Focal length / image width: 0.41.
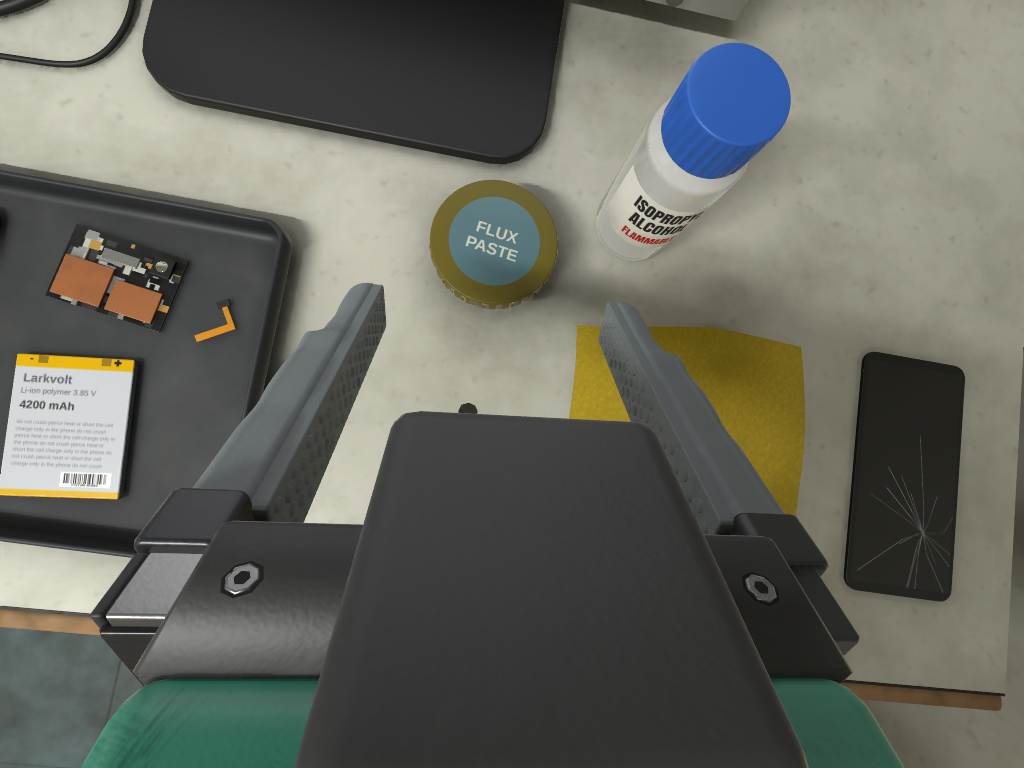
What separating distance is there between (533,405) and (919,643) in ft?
0.94

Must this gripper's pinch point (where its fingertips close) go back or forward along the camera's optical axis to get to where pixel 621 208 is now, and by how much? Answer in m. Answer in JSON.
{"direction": "forward", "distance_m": 0.071}

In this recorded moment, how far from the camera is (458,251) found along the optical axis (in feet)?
0.79

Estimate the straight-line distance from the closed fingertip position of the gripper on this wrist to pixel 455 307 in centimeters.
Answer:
11.0

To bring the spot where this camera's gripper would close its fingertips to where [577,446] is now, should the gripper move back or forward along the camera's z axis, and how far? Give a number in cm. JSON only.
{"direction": "back", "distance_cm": 11.9}

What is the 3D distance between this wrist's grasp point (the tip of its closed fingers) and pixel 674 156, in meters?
0.10

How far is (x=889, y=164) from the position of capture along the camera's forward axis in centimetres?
30.3

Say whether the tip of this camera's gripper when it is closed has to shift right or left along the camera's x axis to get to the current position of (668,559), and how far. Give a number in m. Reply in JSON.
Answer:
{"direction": "right", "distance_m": 0.019}

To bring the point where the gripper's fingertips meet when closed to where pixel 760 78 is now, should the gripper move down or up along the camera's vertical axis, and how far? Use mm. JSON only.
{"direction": "up", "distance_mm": 90}

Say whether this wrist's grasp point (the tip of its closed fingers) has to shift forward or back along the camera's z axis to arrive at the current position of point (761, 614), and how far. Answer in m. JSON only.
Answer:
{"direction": "back", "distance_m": 0.109}

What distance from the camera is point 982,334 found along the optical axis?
0.983 feet

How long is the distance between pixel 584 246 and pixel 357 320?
0.609ft

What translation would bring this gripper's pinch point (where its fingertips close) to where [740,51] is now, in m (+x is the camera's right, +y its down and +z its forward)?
(0.093, -0.101, 0.003)

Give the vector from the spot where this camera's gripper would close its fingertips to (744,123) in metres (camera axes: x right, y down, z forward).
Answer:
(0.094, -0.072, 0.001)

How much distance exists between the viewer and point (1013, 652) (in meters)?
0.59

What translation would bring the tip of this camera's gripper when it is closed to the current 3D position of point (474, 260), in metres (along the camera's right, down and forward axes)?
(-0.014, -0.041, 0.075)

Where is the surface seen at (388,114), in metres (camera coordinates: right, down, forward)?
(-0.074, -0.162, 0.267)

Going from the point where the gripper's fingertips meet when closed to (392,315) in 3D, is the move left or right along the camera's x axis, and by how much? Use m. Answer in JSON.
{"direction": "left", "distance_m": 0.066}

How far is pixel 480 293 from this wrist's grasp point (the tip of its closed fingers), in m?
0.08

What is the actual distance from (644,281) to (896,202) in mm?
187
